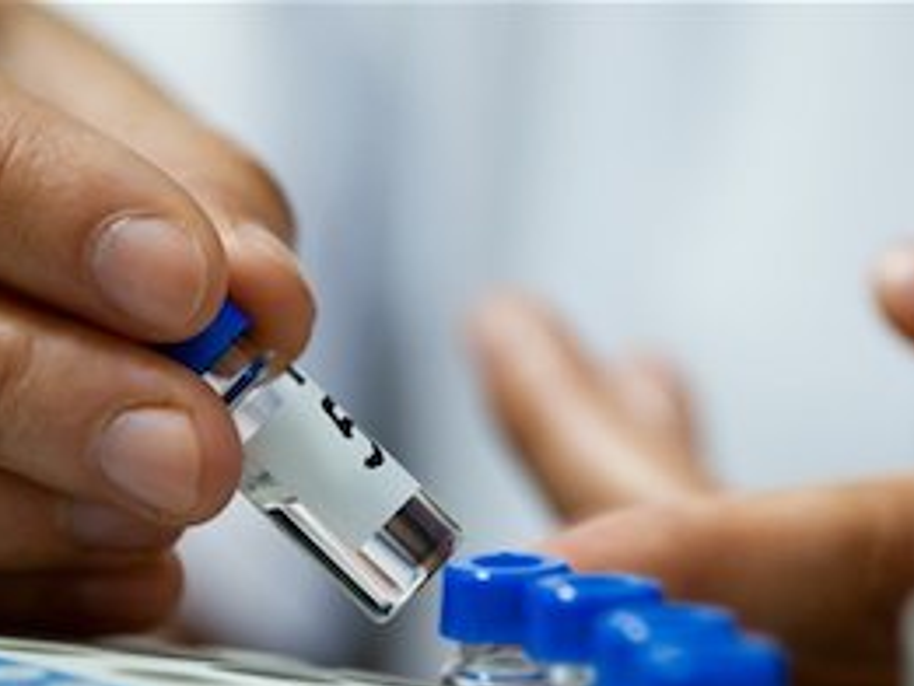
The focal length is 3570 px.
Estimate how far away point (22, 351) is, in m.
0.354
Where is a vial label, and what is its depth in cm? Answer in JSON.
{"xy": [327, 463], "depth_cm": 33.4}
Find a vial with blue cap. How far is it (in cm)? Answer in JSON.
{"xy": [320, 470], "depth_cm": 33.4}
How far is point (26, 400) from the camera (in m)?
0.352
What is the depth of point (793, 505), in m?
0.440
